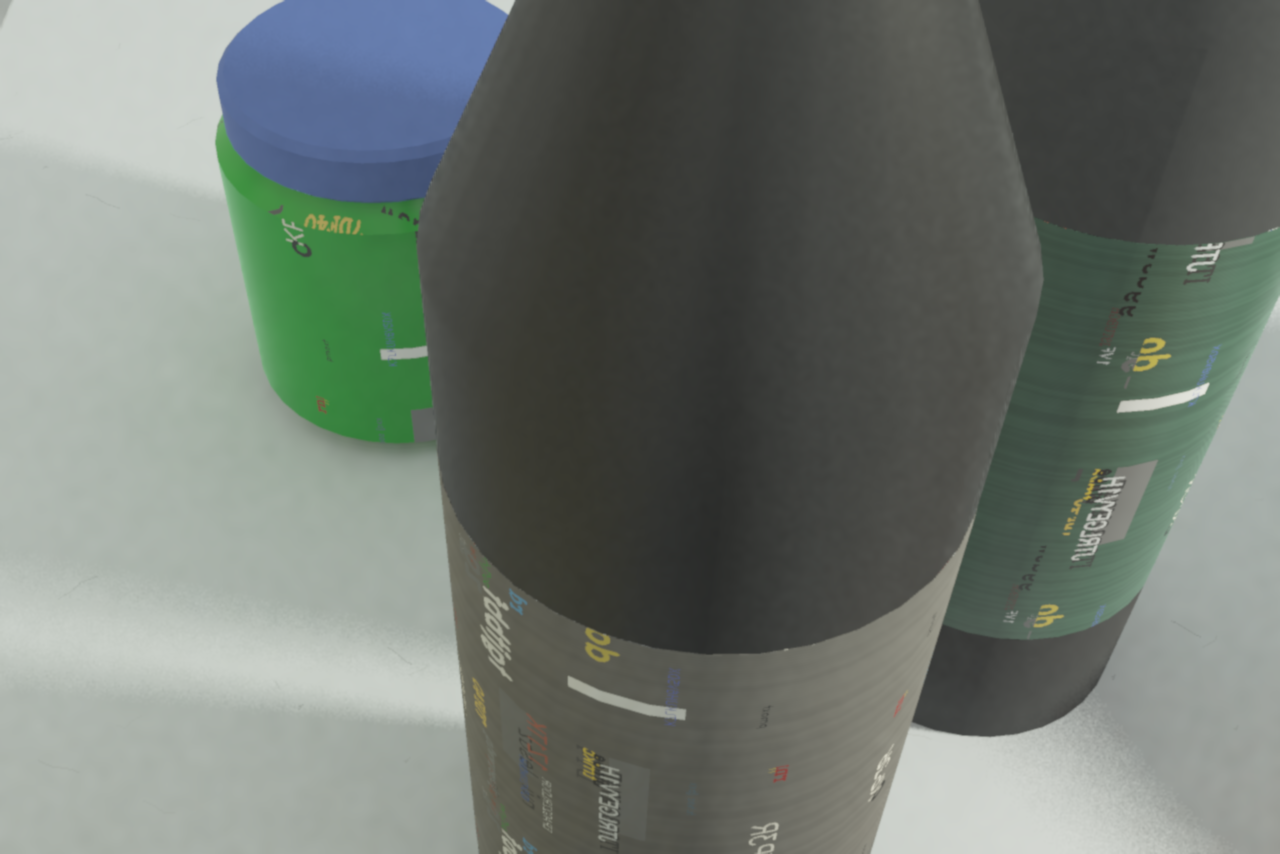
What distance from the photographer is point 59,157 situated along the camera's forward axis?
48.6cm

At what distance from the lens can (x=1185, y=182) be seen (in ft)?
0.75

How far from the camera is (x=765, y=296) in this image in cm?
14.8

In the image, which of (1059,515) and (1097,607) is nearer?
(1059,515)

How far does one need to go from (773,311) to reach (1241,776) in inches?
9.81

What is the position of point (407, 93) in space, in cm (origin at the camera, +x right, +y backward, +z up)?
(-5.5, -34.9, 7.9)

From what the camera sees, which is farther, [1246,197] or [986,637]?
[986,637]

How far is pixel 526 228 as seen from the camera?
155 millimetres

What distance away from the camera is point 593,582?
0.578 ft

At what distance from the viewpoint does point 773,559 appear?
0.550ft

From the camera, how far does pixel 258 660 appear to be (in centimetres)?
35.6

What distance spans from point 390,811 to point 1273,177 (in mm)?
222

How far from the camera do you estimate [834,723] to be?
0.20m

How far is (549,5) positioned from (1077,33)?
10.2 centimetres

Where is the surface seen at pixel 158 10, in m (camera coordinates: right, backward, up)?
(-0.179, -0.548, 0.154)

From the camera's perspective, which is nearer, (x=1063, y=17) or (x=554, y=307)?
(x=554, y=307)

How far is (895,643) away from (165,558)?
0.24m
